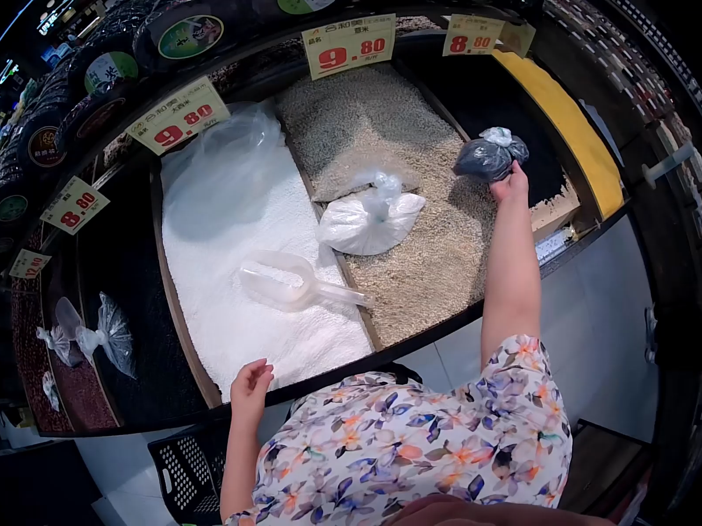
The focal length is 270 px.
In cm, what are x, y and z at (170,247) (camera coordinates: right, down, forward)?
(-45.2, -4.3, 56.7)

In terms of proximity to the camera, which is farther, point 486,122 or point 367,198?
point 486,122

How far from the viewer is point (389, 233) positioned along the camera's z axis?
518 mm

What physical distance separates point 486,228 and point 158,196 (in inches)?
33.92

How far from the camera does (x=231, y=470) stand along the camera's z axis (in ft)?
0.983

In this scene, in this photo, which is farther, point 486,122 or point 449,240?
point 486,122

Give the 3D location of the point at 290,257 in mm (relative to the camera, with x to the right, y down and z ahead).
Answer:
(-132, -12, 579)

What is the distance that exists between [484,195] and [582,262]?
129.3 centimetres

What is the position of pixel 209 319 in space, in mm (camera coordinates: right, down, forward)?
(-318, 126, 536)

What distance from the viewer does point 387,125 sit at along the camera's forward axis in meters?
0.607

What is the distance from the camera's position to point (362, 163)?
499mm

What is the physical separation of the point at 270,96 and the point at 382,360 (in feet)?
2.466

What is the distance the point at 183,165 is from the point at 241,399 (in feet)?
2.106

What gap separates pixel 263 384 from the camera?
0.389 meters

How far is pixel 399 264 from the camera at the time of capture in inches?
21.34

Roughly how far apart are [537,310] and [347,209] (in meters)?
0.369

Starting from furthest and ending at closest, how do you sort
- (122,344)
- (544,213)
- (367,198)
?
(544,213) > (122,344) > (367,198)

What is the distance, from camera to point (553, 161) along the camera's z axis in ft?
2.108

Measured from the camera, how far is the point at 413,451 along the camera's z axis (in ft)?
0.709

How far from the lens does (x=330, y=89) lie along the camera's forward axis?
0.591 metres

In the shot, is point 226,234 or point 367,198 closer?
point 367,198

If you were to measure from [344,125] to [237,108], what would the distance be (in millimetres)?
250

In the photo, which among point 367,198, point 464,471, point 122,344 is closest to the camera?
point 464,471
